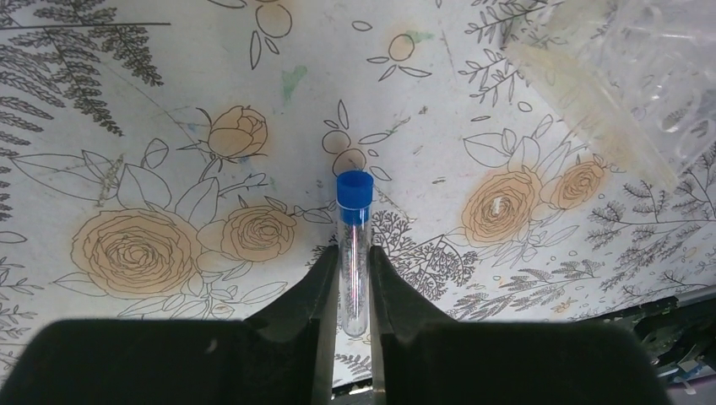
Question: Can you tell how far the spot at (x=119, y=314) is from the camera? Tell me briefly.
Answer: Depth: 138 millimetres.

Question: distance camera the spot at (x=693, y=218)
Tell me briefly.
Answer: 216 millimetres.

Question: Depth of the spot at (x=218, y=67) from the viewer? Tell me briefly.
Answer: Maybe 102 millimetres.

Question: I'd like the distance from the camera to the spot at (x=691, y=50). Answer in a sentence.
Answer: The spot at (x=691, y=50) sits about 146 millimetres away.

